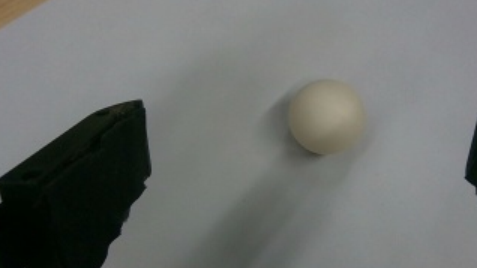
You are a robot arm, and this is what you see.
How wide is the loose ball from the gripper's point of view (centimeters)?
4 centimetres
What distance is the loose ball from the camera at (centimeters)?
16 centimetres
